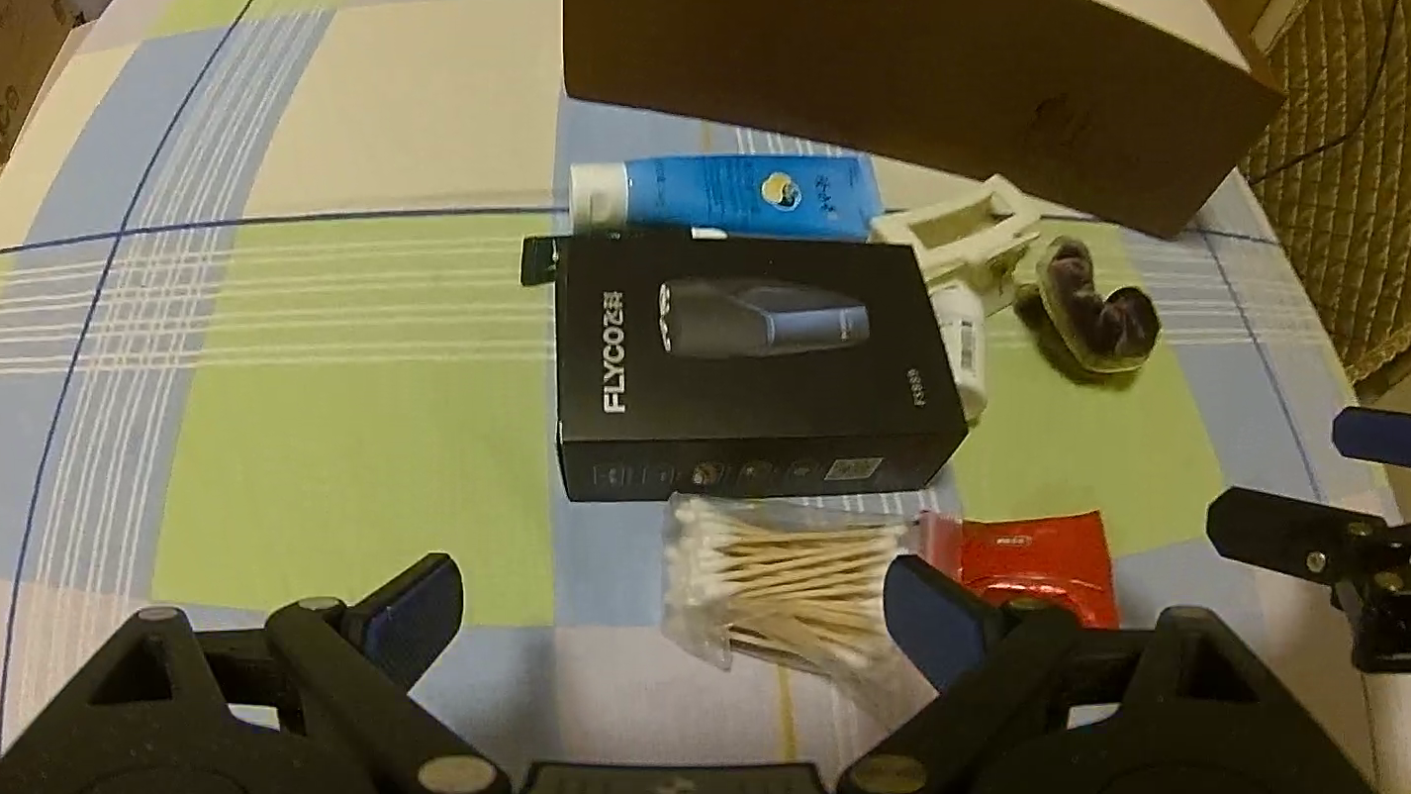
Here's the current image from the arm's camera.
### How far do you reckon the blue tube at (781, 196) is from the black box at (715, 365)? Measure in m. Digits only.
0.120

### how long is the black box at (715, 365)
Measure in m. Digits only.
0.125

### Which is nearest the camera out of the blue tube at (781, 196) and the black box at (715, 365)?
black box

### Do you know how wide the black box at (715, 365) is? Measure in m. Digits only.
0.087

